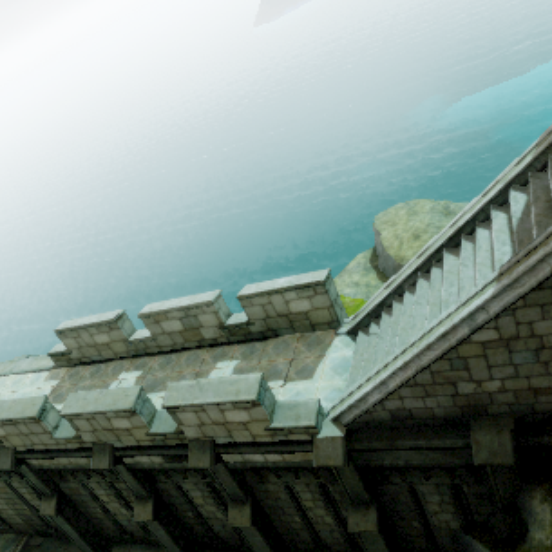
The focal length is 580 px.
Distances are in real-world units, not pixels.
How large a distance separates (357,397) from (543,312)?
3.53m

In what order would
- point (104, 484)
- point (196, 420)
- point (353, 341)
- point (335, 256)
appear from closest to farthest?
point (196, 420)
point (353, 341)
point (104, 484)
point (335, 256)

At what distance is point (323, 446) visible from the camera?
35.7 ft

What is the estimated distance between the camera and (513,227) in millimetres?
9793

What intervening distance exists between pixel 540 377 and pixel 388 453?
3038 mm

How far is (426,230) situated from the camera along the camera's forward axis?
75.2ft

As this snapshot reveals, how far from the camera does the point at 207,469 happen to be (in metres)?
13.0

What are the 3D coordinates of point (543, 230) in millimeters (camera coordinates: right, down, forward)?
(3780, -593, 9025)

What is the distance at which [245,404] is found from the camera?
1101 centimetres

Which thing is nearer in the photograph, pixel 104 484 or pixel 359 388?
pixel 359 388

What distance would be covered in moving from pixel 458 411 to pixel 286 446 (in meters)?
3.26

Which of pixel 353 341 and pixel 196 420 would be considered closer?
pixel 196 420

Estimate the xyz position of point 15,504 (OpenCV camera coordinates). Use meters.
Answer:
(-8.45, 7.40, 17.23)

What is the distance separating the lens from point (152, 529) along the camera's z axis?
47.4ft

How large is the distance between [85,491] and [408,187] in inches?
2698

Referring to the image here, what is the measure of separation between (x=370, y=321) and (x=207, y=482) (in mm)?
5400

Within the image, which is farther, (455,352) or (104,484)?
(104,484)

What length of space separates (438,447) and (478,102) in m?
78.4

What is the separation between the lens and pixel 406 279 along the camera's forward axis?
40.5 feet

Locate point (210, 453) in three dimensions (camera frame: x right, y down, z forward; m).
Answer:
(-1.41, 3.77, 11.85)

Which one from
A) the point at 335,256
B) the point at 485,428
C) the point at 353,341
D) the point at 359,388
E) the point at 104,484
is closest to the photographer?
the point at 485,428

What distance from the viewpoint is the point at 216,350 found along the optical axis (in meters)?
15.0

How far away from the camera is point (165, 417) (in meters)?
12.5
